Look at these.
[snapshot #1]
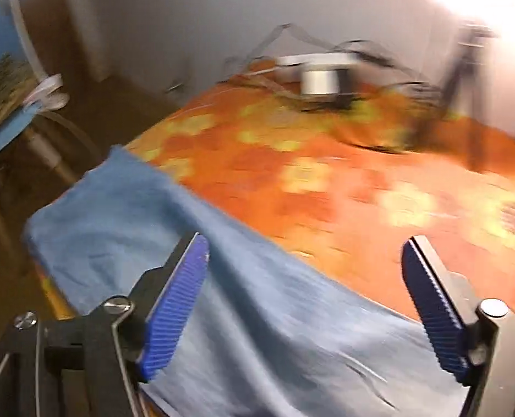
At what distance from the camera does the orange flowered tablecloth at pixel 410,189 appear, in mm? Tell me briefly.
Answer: About 425 mm.
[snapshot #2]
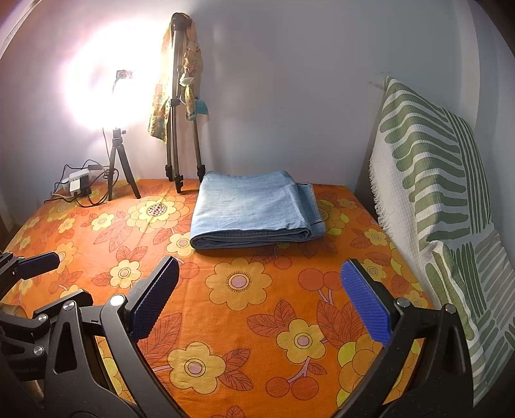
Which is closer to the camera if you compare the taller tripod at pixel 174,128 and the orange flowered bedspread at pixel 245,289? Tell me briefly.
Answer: I'd say the orange flowered bedspread.
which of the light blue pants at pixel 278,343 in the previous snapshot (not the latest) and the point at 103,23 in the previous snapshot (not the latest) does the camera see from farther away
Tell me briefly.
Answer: Looks like the point at 103,23 in the previous snapshot (not the latest).
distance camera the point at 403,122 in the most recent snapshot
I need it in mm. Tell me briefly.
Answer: About 422 mm.
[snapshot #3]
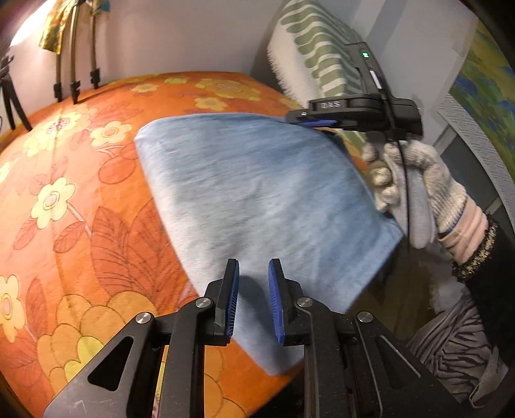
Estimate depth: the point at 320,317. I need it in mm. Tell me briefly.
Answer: That's 65 mm.
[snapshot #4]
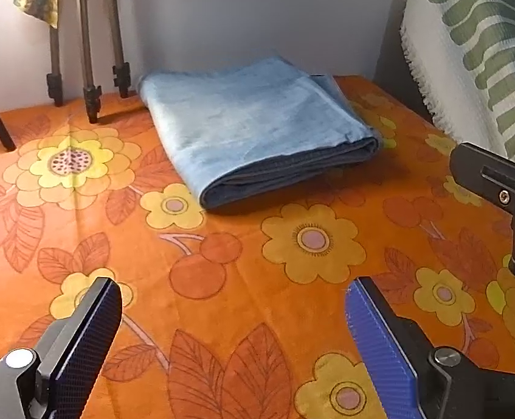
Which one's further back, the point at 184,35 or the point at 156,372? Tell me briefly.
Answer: The point at 184,35 is farther.
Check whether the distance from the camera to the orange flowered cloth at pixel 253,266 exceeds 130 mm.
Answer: yes
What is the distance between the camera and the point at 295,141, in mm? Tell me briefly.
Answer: It's about 429 mm away.
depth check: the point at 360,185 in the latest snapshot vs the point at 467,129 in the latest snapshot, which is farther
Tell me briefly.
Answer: The point at 467,129 in the latest snapshot.
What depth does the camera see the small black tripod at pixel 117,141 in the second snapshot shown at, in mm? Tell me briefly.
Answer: Depth: 433 mm.
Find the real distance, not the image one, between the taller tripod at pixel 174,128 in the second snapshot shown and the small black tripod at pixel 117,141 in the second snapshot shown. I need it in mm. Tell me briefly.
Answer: Around 180 mm, point to point.
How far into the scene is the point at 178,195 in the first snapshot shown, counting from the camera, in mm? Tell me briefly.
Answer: Roughly 455 mm.
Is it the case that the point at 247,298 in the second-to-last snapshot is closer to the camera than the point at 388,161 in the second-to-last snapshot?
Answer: yes
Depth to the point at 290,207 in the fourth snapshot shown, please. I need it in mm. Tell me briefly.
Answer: Roughly 396 mm from the viewpoint.
